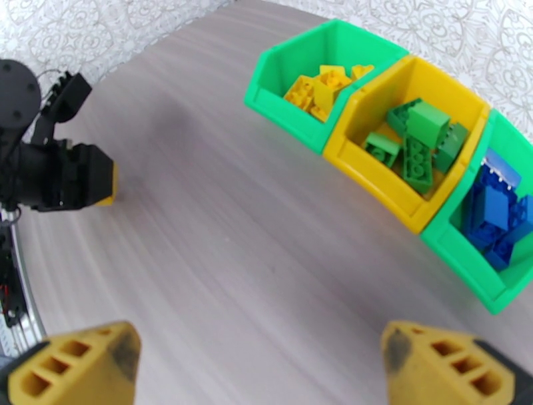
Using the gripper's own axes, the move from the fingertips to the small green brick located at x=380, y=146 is 0.104 m right, 0.023 m up and 0.177 m forward.
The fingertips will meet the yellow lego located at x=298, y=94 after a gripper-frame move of 0.040 m right, 0.057 m up and 0.289 m forward.
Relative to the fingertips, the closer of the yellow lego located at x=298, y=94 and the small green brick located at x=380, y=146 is the small green brick.
